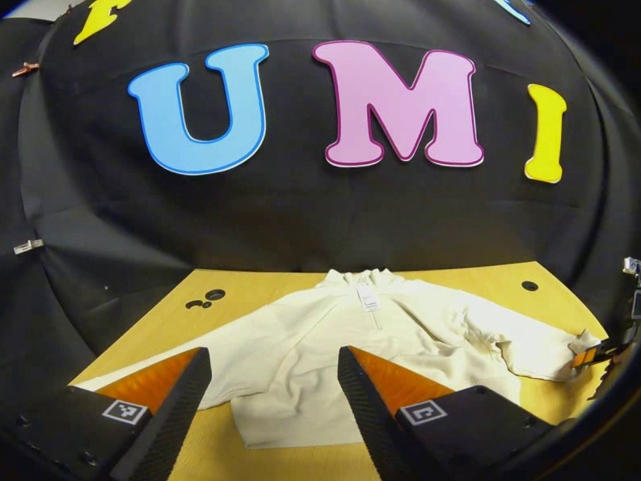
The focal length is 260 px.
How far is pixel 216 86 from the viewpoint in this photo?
40.7cm

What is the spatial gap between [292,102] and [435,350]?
56.6 centimetres

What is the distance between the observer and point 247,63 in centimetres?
38.3

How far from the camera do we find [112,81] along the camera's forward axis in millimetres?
362

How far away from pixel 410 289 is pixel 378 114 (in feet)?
1.436

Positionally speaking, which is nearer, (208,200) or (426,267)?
(208,200)

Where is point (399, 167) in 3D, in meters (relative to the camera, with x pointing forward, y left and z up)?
(0.493, -0.166, 0.165)

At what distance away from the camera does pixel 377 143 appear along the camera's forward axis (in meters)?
0.464

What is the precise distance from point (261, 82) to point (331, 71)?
0.140m

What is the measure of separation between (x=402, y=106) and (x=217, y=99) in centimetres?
37.0

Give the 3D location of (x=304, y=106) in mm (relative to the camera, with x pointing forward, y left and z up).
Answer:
(435, 21, 291)

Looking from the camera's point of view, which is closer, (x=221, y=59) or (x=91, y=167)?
(x=221, y=59)

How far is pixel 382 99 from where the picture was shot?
0.418 meters

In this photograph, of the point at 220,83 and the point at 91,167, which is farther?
the point at 91,167

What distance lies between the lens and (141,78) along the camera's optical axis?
1.225 ft

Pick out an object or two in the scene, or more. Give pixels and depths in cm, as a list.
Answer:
- cream garment [318,352]: 40.9 cm

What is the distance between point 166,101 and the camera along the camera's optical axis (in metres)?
0.409

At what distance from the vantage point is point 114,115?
1.358 ft
